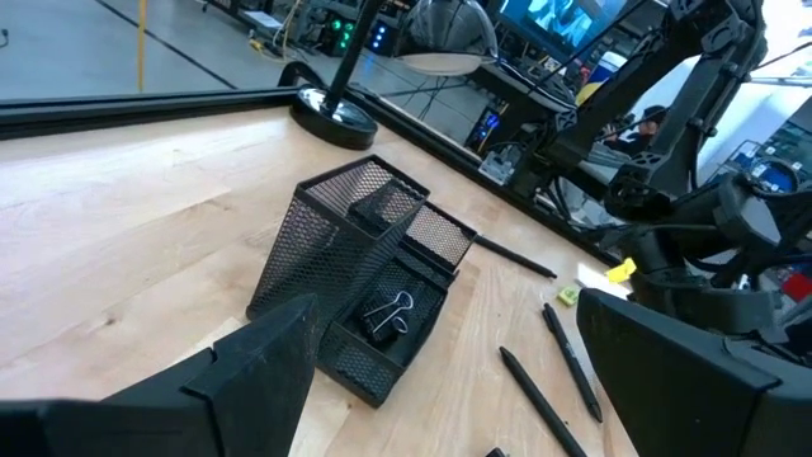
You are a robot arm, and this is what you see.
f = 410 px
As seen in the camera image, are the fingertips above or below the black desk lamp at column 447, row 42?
The fingertips appear below the black desk lamp at column 447, row 42 in the camera image.
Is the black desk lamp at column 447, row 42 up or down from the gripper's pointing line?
In the gripper's own frame, pointing straight at the black desk lamp at column 447, row 42 requires the gripper to move up.
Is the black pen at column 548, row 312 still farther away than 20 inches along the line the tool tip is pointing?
Nope
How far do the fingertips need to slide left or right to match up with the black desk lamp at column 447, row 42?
The left-right offset of the black desk lamp at column 447, row 42 with respect to the end effector is 3.1 centimetres to the right.
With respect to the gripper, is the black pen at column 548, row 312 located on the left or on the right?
In this image, the black pen at column 548, row 312 sits on the gripper's right.
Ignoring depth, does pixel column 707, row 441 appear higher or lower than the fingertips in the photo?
In the photo, pixel column 707, row 441 appears lower than the fingertips.
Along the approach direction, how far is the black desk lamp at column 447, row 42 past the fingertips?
To be level with the black desk lamp at column 447, row 42, the gripper must still advance 41.3 centimetres.
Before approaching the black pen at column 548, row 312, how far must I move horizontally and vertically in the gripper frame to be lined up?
The in-plane displacement from the gripper axis to the black pen at column 548, row 312 amounts to 14.0 centimetres to the right and 17.8 centimetres down.
